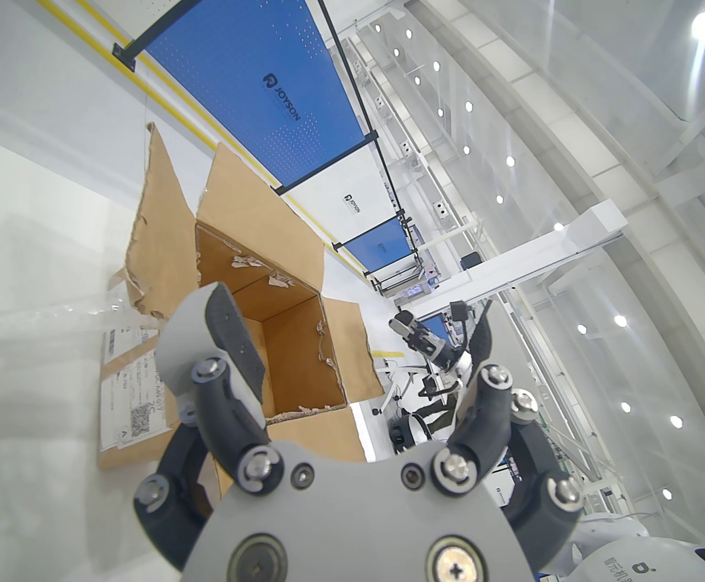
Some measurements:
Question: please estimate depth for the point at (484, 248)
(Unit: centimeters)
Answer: 750.1 cm.

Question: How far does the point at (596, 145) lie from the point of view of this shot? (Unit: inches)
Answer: 217.6 in.

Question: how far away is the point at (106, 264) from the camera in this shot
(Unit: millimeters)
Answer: 342 mm.

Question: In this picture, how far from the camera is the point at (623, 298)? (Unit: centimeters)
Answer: 565.5 cm.

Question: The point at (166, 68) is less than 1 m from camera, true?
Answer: No.

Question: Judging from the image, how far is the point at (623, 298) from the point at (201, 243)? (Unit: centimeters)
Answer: 820.3 cm.

